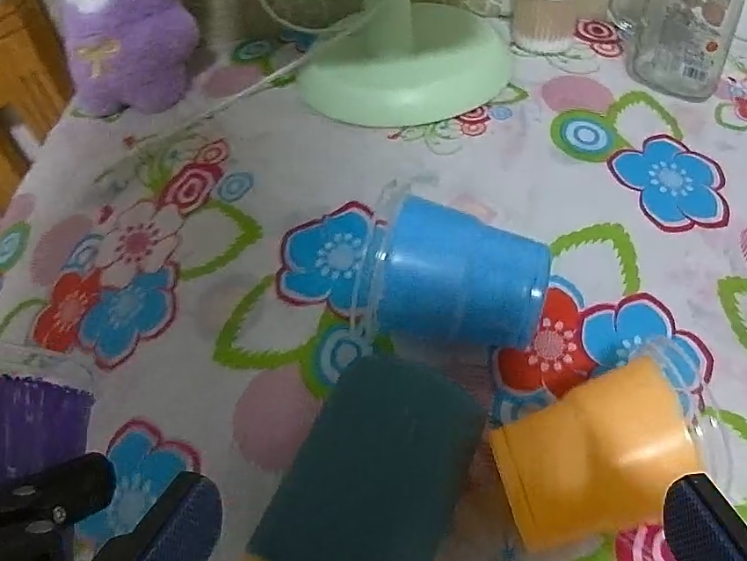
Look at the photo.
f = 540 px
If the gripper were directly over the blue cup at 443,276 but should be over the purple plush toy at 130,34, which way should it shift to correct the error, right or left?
Left
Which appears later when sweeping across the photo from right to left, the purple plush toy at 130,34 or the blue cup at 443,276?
The purple plush toy
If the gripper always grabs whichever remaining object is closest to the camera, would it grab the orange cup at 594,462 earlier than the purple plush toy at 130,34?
Yes
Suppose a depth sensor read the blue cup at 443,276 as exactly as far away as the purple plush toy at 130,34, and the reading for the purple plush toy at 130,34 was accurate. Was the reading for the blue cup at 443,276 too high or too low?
Too high
